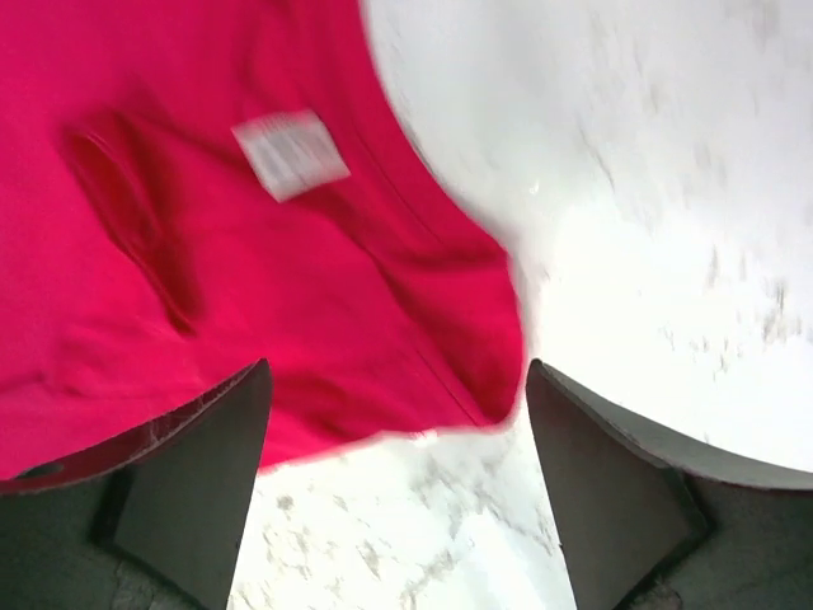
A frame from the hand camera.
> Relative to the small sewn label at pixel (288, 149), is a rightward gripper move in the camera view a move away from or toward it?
away from
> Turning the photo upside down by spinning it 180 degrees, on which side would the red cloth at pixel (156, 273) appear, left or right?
right
